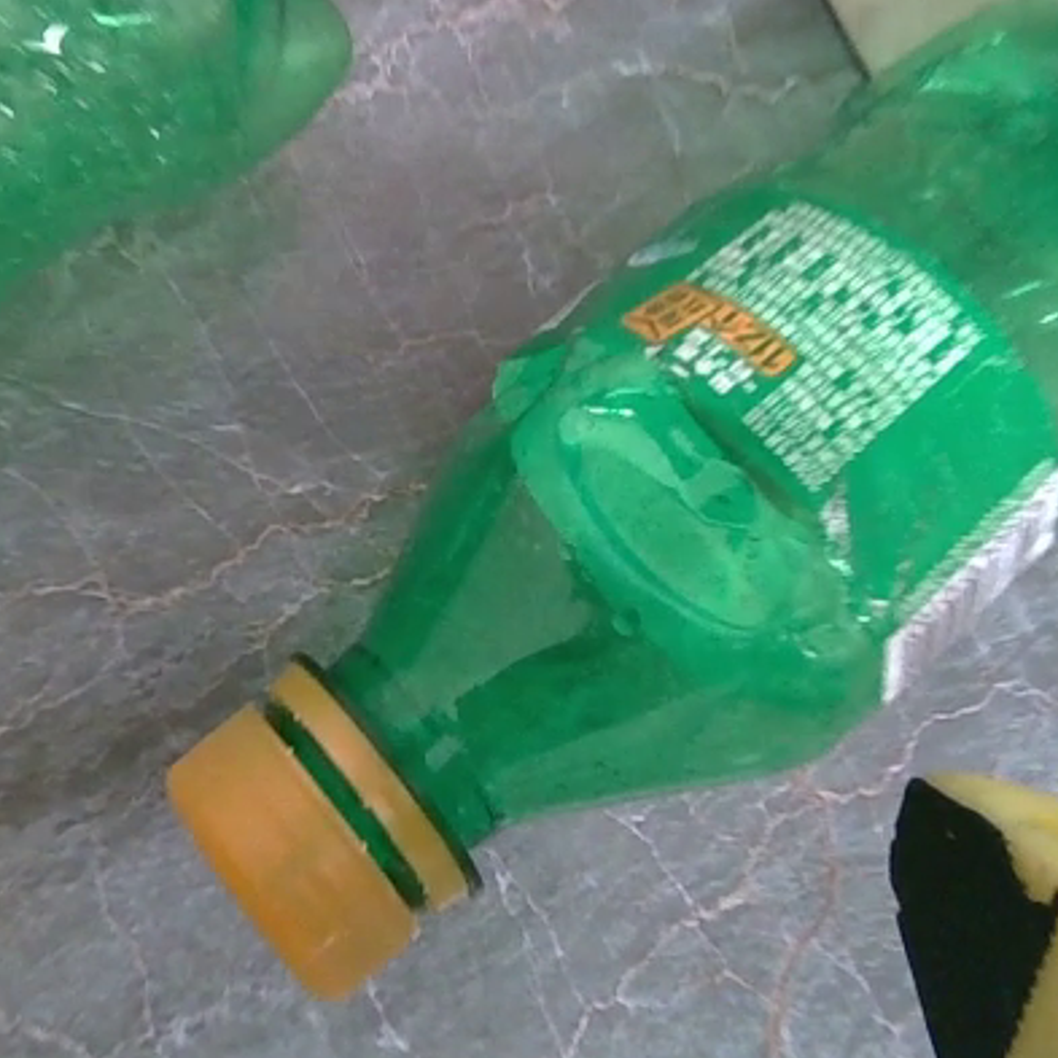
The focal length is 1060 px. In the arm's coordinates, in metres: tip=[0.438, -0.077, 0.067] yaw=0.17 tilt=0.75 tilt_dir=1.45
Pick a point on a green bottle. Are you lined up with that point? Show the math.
Green bottle: pixel (787, 469)
Where the gripper would land, going straight down: (388, 827)
Offset right in the picture ~ 0.036 m
Offset up in the picture ~ 0.033 m
Picture right, in the arm's axes = (cos(yaw), sin(yaw)) = (cos(0.17), sin(0.17)) = (0.986, 0.169)
Picture up, in the arm's axes = (-sin(yaw), cos(yaw)) = (-0.169, 0.986)
Move = offset right * picture right + offset up * picture up = 0.036 * (0.986, 0.169) + 0.033 * (-0.169, 0.986) = (0.030, 0.039) m
Target = tip + move = (0.438, -0.077) + (0.030, 0.039) = (0.468, -0.038) m
Length of the move = sqrt(0.030**2 + 0.039**2) = 0.049 m
Lined up (within 0.02 m)? 0.049 >= 0.02, so no
